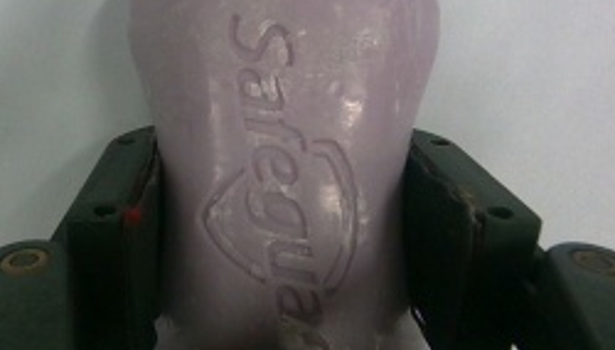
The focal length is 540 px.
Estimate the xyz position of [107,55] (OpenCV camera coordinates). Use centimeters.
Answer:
(-4.2, -2.5, 10.5)

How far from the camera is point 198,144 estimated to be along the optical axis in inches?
2.92

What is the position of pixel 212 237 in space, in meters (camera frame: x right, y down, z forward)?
(-0.013, 0.009, 0.074)

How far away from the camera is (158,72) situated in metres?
0.076

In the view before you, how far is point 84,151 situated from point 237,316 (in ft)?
0.178

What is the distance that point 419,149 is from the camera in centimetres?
9.1

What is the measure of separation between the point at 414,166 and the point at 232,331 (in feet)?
0.124

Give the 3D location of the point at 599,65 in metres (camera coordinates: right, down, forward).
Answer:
(0.059, -0.023, 0.118)

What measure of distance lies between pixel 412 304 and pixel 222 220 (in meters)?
0.034

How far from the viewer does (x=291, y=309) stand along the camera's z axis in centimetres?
7.5

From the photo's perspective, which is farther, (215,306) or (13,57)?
(13,57)

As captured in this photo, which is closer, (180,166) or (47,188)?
(180,166)

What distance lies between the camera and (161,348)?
80 millimetres

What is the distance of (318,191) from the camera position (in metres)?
0.075

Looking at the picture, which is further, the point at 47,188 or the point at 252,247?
the point at 47,188

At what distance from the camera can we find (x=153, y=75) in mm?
77

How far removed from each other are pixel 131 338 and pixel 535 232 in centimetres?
5.5

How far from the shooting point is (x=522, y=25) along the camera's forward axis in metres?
0.115

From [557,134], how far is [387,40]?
5.9 centimetres

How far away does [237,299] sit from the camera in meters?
0.075

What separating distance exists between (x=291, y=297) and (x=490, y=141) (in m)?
0.062
